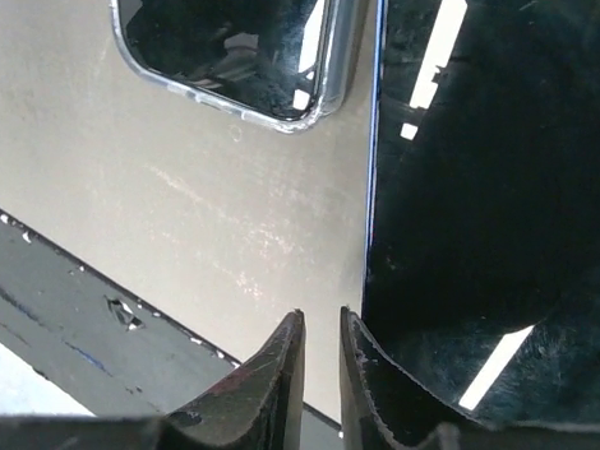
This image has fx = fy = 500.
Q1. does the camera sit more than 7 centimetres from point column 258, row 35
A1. yes

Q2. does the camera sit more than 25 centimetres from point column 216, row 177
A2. no

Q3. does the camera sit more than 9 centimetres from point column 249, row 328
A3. yes

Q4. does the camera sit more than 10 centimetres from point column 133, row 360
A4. yes

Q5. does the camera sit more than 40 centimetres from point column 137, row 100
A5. no

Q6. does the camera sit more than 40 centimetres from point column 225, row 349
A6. no

